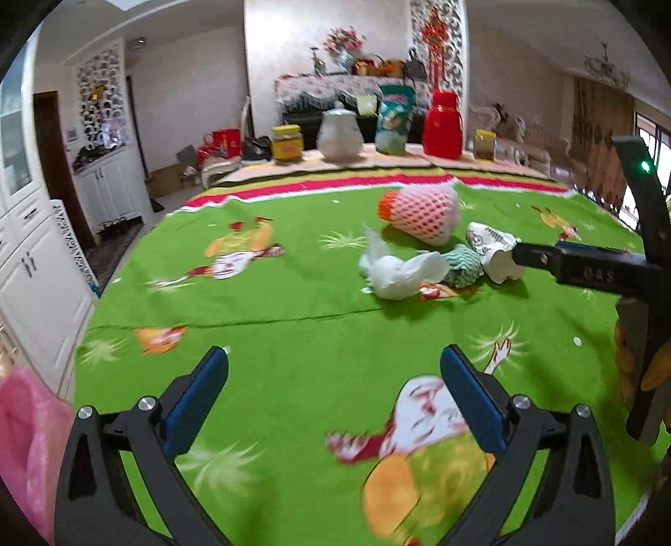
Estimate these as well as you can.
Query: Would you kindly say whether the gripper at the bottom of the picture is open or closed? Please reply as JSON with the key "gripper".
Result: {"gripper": "open"}
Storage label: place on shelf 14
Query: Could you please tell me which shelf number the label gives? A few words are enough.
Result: Shelf 14
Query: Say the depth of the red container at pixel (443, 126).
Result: 666 mm.
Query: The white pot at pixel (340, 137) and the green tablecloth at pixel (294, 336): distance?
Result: 567 mm.
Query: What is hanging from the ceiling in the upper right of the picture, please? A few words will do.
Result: A chandelier
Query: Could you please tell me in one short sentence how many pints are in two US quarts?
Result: There are four pints in two US quarts.
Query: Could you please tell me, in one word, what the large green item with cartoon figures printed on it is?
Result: Tablecloth
